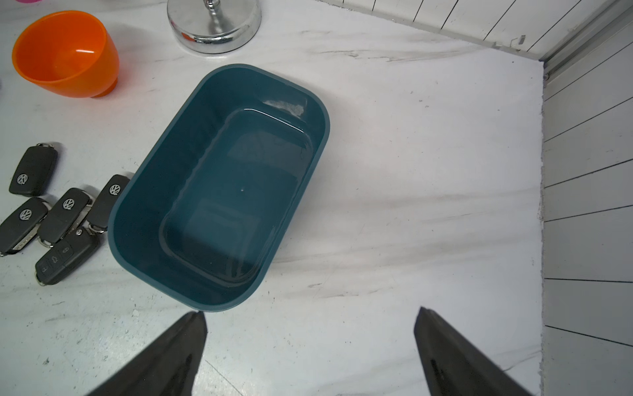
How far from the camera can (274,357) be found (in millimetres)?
248

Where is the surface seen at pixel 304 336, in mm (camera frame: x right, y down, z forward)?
(-4, 148, 255)

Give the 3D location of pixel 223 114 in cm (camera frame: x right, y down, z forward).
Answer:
(-11.8, -11.0, 31.2)

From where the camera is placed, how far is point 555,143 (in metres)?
0.332

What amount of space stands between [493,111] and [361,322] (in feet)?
1.179

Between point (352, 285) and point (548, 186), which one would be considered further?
point (548, 186)

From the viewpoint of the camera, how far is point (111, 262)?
27.0 centimetres

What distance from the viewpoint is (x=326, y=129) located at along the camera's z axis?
25.4 centimetres

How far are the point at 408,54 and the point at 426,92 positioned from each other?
7.3 cm

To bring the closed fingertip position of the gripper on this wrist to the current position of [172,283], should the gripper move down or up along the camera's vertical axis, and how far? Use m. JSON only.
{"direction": "down", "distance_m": 0.027}

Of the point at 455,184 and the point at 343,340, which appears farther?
the point at 455,184

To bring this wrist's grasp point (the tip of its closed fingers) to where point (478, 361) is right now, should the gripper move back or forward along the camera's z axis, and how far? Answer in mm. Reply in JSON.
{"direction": "back", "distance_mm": 30}

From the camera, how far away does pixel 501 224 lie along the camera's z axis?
29.8cm

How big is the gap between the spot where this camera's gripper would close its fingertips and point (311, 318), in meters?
0.183

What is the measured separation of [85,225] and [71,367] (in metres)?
0.146

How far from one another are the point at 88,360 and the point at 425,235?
41.6 cm

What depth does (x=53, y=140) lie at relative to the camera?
0.311 metres

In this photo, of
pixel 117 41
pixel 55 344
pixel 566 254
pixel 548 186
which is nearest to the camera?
pixel 55 344

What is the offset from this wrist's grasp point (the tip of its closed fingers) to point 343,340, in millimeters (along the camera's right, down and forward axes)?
(41, 102, 160)

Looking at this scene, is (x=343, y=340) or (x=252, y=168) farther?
(x=252, y=168)

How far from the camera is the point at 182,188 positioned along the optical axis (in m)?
0.290

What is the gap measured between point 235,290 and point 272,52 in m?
0.341

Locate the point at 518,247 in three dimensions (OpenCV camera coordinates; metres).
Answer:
(0.277, 0.061, 0.290)

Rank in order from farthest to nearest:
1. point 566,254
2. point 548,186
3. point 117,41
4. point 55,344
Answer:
point 117,41
point 548,186
point 566,254
point 55,344

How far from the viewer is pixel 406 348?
255 mm

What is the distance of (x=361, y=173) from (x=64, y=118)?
17.10 inches

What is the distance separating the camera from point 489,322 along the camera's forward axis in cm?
26.5
